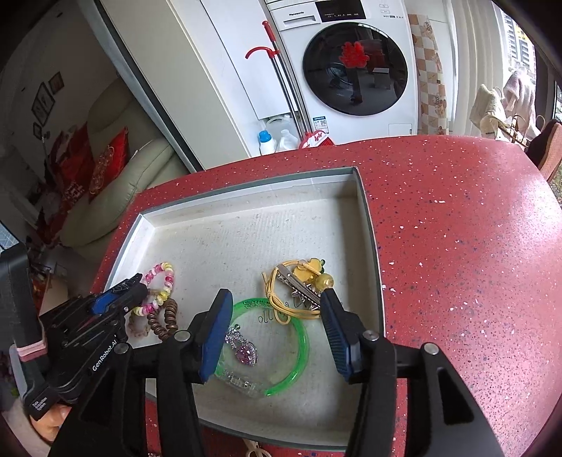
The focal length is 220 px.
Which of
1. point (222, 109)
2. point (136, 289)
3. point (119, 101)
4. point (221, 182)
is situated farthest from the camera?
point (119, 101)

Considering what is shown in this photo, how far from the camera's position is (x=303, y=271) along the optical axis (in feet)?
0.54

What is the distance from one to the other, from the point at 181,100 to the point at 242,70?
36.7 cm

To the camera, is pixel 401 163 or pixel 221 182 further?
pixel 221 182

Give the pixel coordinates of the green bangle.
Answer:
[301, 355]

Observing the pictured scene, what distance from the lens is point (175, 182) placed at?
0.36 meters

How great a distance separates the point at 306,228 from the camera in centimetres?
19.8

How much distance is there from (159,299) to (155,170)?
32.36 inches

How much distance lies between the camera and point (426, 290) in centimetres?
13.2

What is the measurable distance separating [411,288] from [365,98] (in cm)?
103.5

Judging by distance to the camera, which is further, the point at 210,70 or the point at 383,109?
the point at 383,109

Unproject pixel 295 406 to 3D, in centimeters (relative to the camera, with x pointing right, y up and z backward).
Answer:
(1.4, -11.4, -11.5)

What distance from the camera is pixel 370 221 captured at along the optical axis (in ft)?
0.46

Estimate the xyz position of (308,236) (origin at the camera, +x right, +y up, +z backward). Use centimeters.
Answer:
(2.9, 0.3, -19.2)

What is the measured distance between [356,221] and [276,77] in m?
1.01

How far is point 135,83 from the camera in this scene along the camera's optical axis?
0.59 metres

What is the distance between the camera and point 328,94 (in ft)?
2.74

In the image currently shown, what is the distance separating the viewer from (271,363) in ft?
0.45
